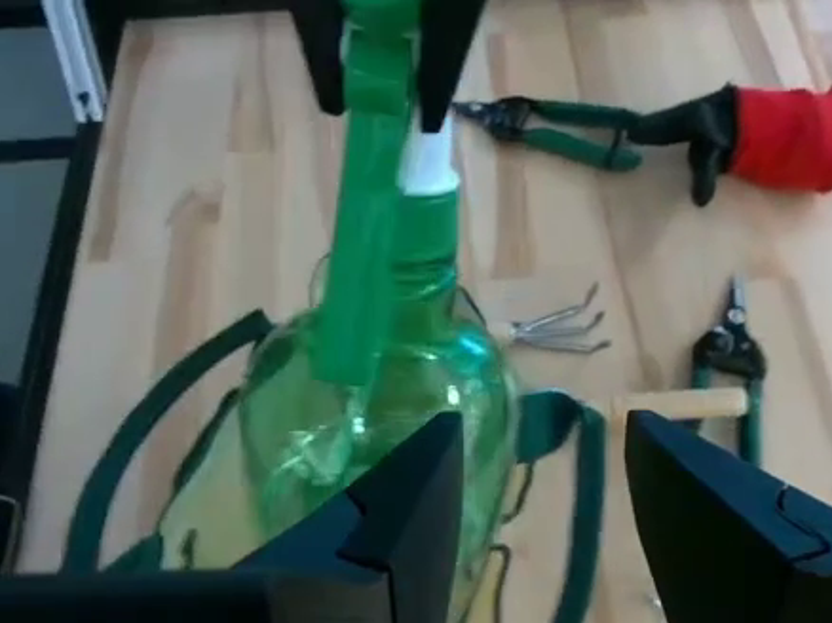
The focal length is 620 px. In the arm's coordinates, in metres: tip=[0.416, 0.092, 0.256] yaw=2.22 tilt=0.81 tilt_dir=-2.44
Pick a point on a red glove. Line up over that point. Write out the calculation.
Red glove: at (787, 133)
Going straight down, the gripper lands at: (542, 576)
Offset right in the image: about 0.175 m
Offset up in the image: about 0.280 m
Image right, in the arm's axes = (cos(yaw), sin(yaw)) = (cos(2.22), sin(2.22)) = (-0.605, 0.797)
Image up, in the arm's axes = (-sin(yaw), cos(yaw)) = (-0.797, -0.605)
Move = offset right * image right + offset up * image up = 0.175 * (-0.605, 0.797) + 0.280 * (-0.797, -0.605) = (-0.329, -0.030) m
Goal = tip + move = (0.416, 0.092) + (-0.329, -0.030) = (0.087, 0.062) m
Distance to move = sqrt((-0.329)^2 + (-0.030)^2) = 0.330 m
Lined up before the move (within 0.02 m)? 0.330 >= 0.02, so no
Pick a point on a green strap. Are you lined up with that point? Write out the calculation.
Green strap: at (586, 504)
Going straight down, the gripper lands at: (542, 576)
Offset right in the image: about 0.015 m
Offset up in the image: about 0.015 m
Image right, in the arm's axes = (cos(yaw), sin(yaw)) = (cos(2.22), sin(2.22)) = (-0.605, 0.797)
Image up, in the arm's axes = (-sin(yaw), cos(yaw)) = (-0.797, -0.605)
Move = offset right * image right + offset up * image up = 0.015 * (-0.605, 0.797) + 0.015 * (-0.797, -0.605) = (-0.021, 0.003) m
Goal = tip + move = (0.416, 0.092) + (-0.021, 0.003) = (0.395, 0.095) m
Distance to move = sqrt((-0.021)^2 + 0.003^2) = 0.021 m
Lined up (within 0.02 m)? 0.021 >= 0.02, so no
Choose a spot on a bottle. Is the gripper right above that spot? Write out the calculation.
Bottle: at (392, 401)
Going straight down, the gripper lands at: (542, 576)
Offset right in the image: about -0.038 m
Offset up in the image: about 0.020 m
Image right, in the arm's axes = (cos(yaw), sin(yaw)) = (cos(2.22), sin(2.22)) = (-0.605, 0.797)
Image up, in the arm's axes = (-sin(yaw), cos(yaw)) = (-0.797, -0.605)
Move = offset right * image right + offset up * image up = -0.038 * (-0.605, 0.797) + 0.020 * (-0.797, -0.605) = (0.007, -0.042) m
Goal = tip + move = (0.416, 0.092) + (0.007, -0.042) = (0.423, 0.050) m
Distance to move = sqrt(0.007^2 + (-0.042)^2) = 0.043 m
Lined up (within 0.02 m)? 0.043 >= 0.02, so no
